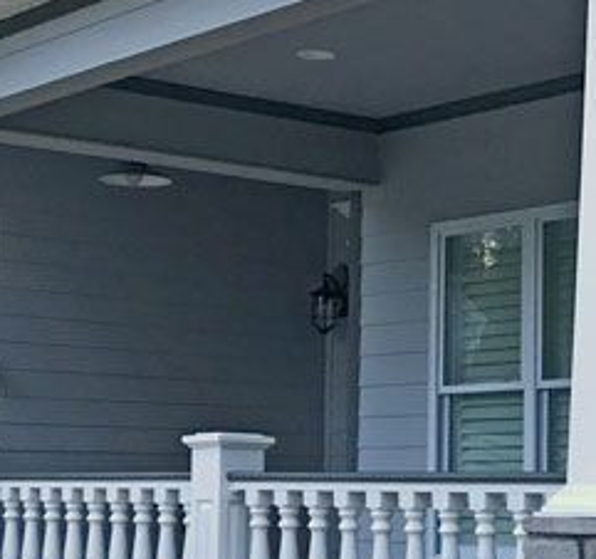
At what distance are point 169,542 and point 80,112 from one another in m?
2.83

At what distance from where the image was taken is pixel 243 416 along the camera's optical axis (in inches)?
486

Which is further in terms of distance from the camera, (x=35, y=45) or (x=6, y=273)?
(x=6, y=273)

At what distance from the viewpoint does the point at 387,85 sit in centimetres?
977

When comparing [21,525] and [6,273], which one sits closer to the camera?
[21,525]

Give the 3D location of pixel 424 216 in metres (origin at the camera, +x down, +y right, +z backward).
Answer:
(-0.34, 0.69, -10.23)

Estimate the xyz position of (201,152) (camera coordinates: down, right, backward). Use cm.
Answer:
(-68, -52, -1012)

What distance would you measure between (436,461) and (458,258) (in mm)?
1080

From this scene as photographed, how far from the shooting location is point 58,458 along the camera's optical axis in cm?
1168

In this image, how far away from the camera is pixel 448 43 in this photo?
8.84 metres

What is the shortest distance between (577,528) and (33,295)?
6870 mm

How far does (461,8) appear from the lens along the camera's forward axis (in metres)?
8.21

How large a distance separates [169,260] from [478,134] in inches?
118

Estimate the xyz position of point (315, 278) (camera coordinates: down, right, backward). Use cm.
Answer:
(-1, 12, -1277)

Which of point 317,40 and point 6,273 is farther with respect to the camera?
point 6,273

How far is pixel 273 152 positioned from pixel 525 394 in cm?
204

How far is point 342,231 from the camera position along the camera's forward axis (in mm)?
12127

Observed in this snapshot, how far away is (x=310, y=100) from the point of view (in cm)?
1021

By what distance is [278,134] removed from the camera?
34.0 feet

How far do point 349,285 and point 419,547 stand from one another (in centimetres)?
475

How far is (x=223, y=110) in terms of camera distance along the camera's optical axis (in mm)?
10174
